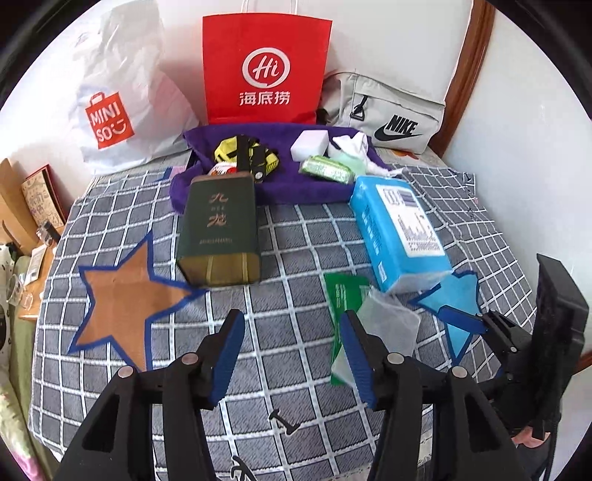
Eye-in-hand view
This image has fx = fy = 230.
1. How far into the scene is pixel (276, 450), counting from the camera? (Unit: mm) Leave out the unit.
151
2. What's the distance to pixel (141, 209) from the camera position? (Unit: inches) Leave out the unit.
11.2
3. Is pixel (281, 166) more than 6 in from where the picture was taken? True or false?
true
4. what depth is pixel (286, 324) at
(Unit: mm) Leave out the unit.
225
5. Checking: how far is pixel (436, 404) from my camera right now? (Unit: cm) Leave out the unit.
6.0
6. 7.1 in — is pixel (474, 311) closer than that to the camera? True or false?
false
